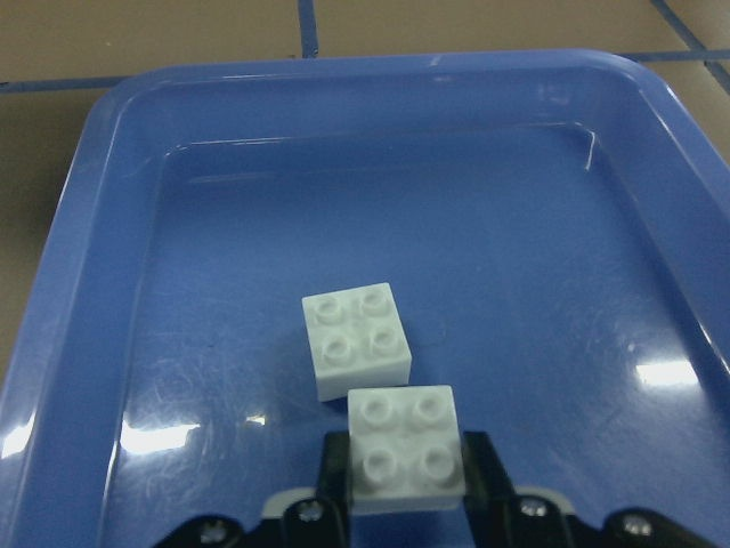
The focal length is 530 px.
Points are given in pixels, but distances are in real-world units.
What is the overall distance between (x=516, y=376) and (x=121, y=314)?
0.149m

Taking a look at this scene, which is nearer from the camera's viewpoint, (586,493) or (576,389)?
(586,493)

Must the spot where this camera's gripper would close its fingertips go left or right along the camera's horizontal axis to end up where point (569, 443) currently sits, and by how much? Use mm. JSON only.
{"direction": "right", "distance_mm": 56}

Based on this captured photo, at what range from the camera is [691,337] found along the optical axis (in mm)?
201

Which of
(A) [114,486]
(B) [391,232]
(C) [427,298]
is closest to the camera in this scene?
(A) [114,486]

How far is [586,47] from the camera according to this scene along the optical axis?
0.328 meters

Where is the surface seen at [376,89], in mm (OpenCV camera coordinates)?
(3, -88, 256)

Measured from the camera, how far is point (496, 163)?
25.8 cm

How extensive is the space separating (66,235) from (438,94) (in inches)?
6.94

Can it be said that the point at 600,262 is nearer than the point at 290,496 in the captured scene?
No

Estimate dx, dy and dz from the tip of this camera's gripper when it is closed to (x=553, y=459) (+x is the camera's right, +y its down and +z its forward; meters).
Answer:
(0.049, 0.002, 0.014)

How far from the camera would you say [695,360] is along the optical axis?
0.642 ft

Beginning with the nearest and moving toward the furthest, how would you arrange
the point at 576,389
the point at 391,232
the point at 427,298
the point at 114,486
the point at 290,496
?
1. the point at 290,496
2. the point at 114,486
3. the point at 576,389
4. the point at 427,298
5. the point at 391,232

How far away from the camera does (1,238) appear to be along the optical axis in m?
0.228

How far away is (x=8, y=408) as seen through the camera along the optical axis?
152 millimetres

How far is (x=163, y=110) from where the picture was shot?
24.9cm

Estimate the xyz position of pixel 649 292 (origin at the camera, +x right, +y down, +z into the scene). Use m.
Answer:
(0.113, 0.009, 0.214)

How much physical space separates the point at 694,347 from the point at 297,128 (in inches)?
7.85

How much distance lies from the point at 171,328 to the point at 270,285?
4.1 centimetres

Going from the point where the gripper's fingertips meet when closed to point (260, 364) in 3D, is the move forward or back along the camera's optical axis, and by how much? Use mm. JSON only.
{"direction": "forward", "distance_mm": 33}

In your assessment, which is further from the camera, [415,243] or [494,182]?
[494,182]

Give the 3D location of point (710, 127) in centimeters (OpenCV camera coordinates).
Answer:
(18.2, -7.7, 28.3)

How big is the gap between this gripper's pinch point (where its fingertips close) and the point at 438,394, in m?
0.024

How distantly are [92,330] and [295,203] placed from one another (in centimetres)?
9.9

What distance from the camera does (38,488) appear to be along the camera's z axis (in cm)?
14.6

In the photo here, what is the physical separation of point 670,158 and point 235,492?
0.218 m

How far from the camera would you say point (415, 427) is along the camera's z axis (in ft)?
0.505
